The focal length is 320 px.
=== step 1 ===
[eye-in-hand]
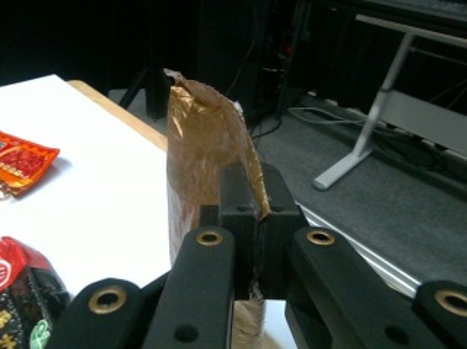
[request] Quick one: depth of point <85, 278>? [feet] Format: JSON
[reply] {"estimate_ft": 1}
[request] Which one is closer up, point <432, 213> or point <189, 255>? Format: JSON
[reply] {"estimate": "point <189, 255>"}
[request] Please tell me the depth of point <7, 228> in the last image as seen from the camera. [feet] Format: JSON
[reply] {"estimate_ft": 1}
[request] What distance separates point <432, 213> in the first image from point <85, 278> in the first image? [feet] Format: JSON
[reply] {"estimate_ft": 5}
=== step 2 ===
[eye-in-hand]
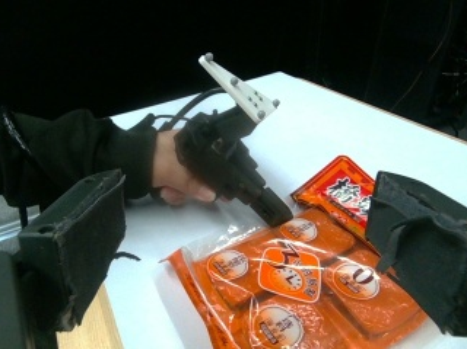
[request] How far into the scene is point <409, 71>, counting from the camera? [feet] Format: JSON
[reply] {"estimate_ft": 5}
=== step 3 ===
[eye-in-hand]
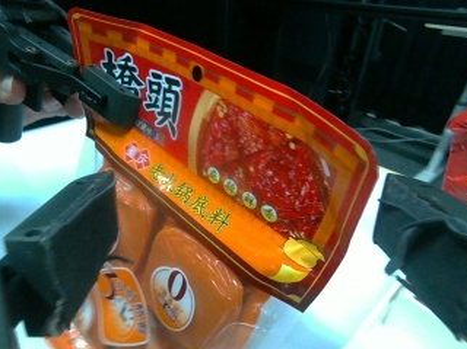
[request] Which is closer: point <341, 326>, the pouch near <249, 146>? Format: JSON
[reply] {"estimate": "pouch near <249, 146>"}
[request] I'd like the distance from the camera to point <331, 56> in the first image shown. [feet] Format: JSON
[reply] {"estimate_ft": 7}
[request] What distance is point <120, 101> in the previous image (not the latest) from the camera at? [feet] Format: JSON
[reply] {"estimate_ft": 4}
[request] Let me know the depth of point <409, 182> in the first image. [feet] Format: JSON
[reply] {"estimate_ft": 5}
